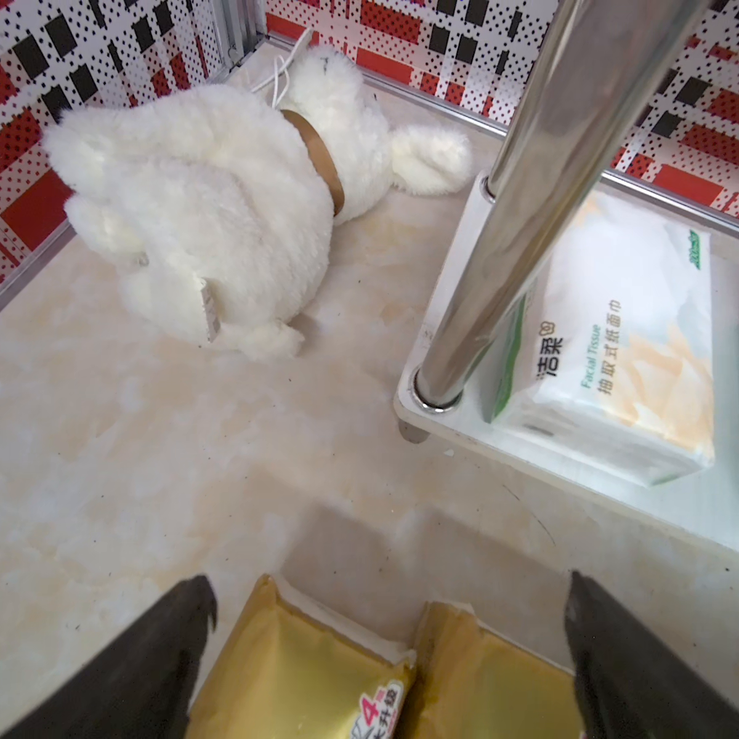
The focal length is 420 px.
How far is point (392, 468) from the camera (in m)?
0.28
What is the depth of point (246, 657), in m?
0.17
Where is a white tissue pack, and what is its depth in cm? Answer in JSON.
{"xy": [605, 393], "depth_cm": 18.0}
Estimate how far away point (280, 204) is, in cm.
24.5
